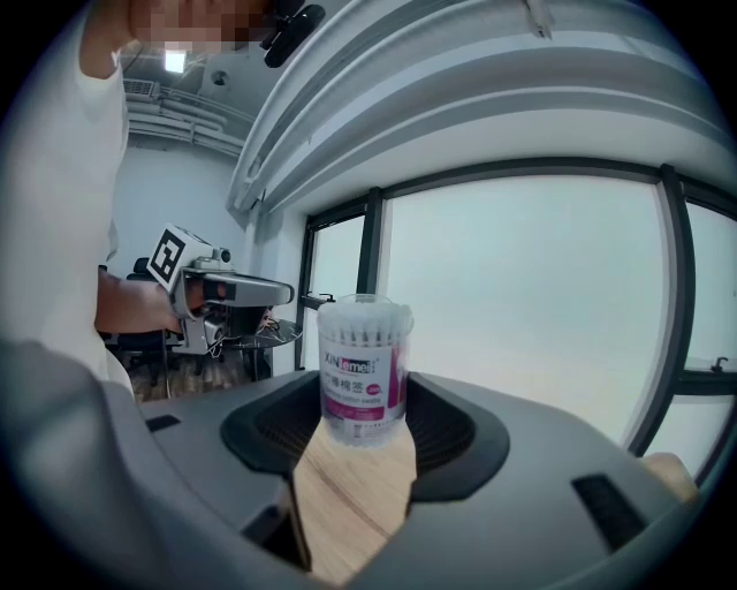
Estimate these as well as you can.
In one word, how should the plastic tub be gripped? Gently
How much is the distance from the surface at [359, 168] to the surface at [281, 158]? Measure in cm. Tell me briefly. approx 64.1 centimetres
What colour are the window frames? Dark grey or black
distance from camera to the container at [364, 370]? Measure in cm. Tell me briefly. Roughly 7.3 centimetres from the viewpoint.
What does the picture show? A gripper's jaws are around a clear plastic tub of cotton swabs above a wooden surface, with a person, another gripper device and large frosted windows in the room behind.
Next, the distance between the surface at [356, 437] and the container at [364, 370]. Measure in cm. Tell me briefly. It's about 4.4 centimetres.
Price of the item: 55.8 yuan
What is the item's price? 55.8 yuan
